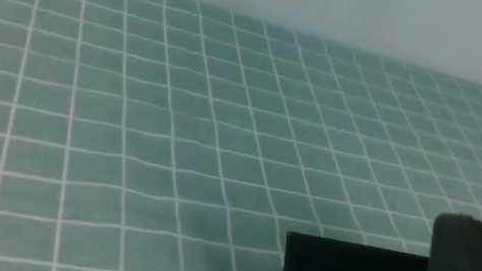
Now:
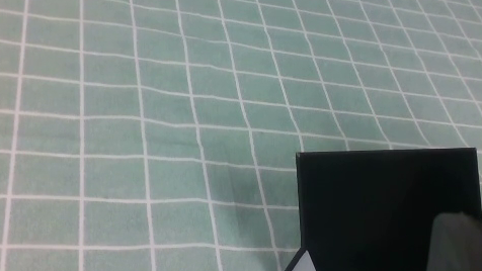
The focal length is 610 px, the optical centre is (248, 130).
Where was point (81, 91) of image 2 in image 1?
[66, 156]
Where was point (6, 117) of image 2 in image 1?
out of view
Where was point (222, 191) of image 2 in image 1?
[195, 268]
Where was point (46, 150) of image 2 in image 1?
[24, 212]
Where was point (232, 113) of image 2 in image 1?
[212, 190]
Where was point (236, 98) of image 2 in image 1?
[217, 175]
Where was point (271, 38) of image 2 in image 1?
[256, 121]
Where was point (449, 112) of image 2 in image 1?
[421, 208]
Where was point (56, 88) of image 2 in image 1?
[42, 151]
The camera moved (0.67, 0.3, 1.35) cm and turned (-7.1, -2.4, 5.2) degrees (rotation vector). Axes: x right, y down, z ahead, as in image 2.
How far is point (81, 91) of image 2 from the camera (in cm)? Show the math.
In image 1: (66, 156)
Lens distortion: small
With the camera's turn undone = (66, 156) rotated by (7.1, 2.4, -5.2) degrees = (93, 96)
Parallax in x = 93 - 81 = 12 px
Pixels from centre = 93 - 248 = -155 px
Depth = (focal length * move right - pixels from centre * move ahead) / parallax = (610 * 0.67 - (-155) * 1.35) / 12 = (408.7 - (-209.25)) / 12 = 617.95 / 12 = 51.5 cm
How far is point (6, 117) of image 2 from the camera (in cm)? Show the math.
In image 1: out of view, so can't triangulate
Depth by eye: about 47.3 cm
